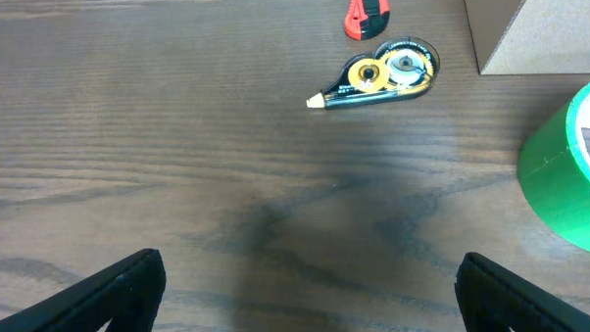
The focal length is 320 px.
what is distance of the red utility knife to the camera
In millimeters, please.
=> Roughly 267 millimetres.
The red utility knife is to the right of the end effector, true? True or false?
=> True.
Report the red utility knife's offset above or below the gripper's aim line in the tool frame. In millimeters, please.
=> 65 millimetres up.
